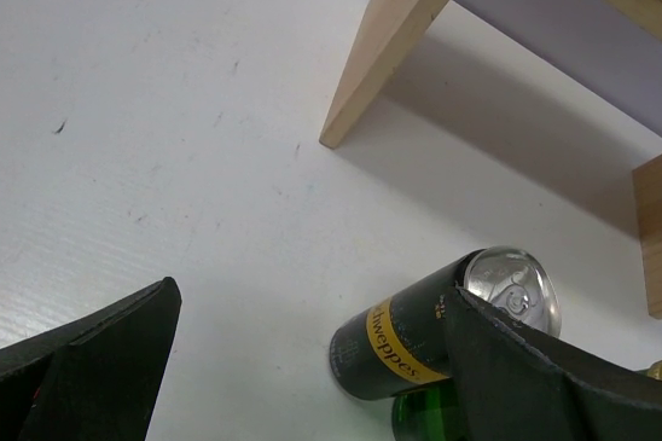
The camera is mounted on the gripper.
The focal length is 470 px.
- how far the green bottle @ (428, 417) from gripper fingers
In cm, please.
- 17.1 cm.
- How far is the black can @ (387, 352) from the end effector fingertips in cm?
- 11.4 cm.
